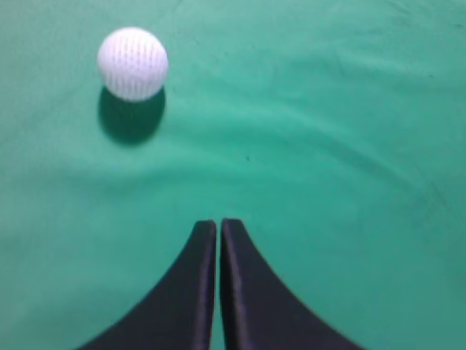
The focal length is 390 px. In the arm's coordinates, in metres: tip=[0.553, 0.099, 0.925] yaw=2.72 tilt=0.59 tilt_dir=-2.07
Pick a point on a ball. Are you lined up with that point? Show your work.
Ball: at (132, 61)
Spot straight below the gripper: (207, 242)
Error right in the image ≈ -0.043 m
Error up in the image ≈ 0.094 m
Image right, in the arm's axes = (cos(yaw), sin(yaw)) = (cos(2.72), sin(2.72)) = (-0.912, 0.409)
Image up, in the arm's axes = (-sin(yaw), cos(yaw)) = (-0.409, -0.912)
Move = error right * image right + error up * image up = -0.043 * (-0.912, 0.409) + 0.094 * (-0.409, -0.912) = (0.001, -0.103) m
New position = tip + move = (0.553, 0.099) + (0.001, -0.103) = (0.554, -0.004) m
Distance to move = sqrt(0.001^2 + (-0.103)^2) = 0.103 m
Lined up (within 0.02 m)? 0.103 >= 0.02, so no
